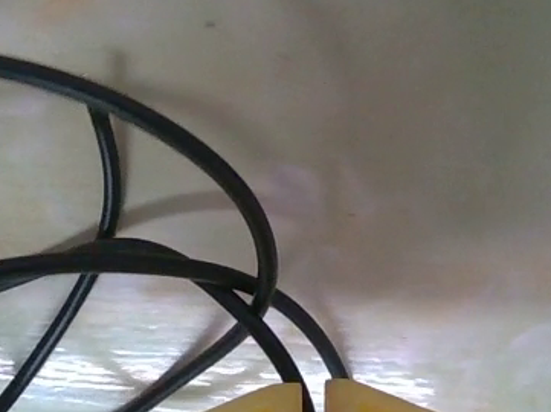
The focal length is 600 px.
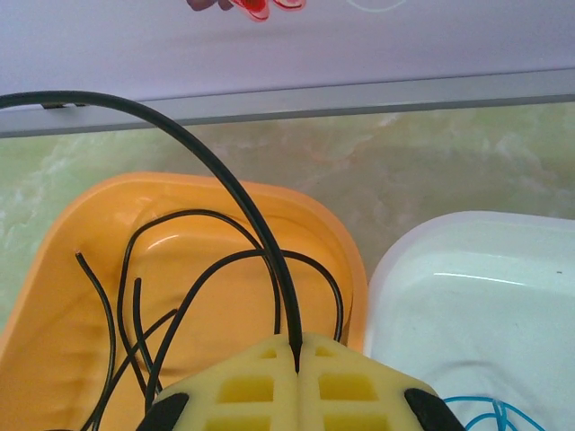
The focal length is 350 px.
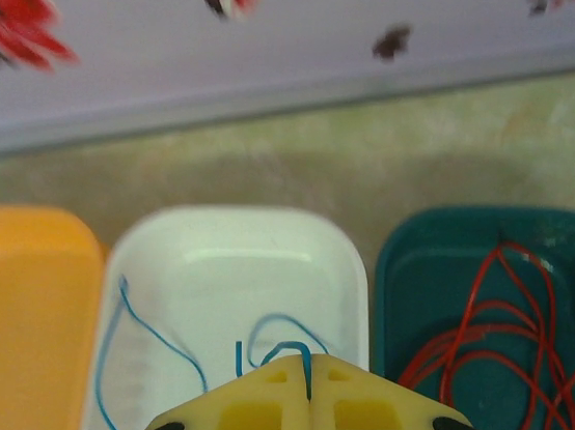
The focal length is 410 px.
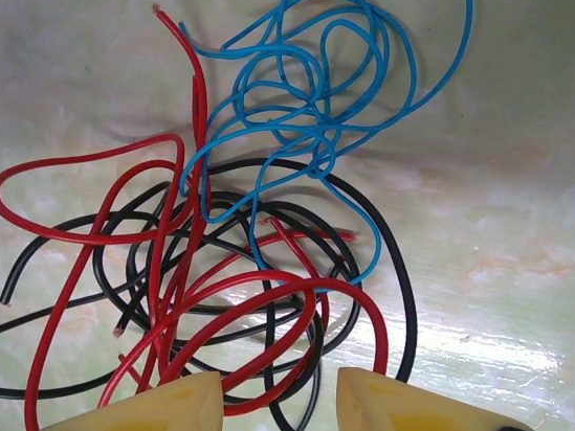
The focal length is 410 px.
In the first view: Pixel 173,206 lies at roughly 117 mm from the camera.
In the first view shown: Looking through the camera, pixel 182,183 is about 115 mm away.
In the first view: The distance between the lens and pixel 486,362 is 123 mm.
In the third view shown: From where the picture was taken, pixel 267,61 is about 348 mm away.
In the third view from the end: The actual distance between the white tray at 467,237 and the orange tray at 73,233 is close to 198 mm.
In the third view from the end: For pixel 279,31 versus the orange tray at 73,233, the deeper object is pixel 279,31.
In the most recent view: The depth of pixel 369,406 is 71 mm.
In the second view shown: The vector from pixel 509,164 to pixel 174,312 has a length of 230 mm.
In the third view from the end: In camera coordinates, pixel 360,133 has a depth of 244 mm.
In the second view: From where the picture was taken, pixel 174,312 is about 215 mm away.
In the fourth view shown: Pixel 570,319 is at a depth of 147 mm.
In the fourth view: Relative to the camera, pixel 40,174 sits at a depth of 222 mm.
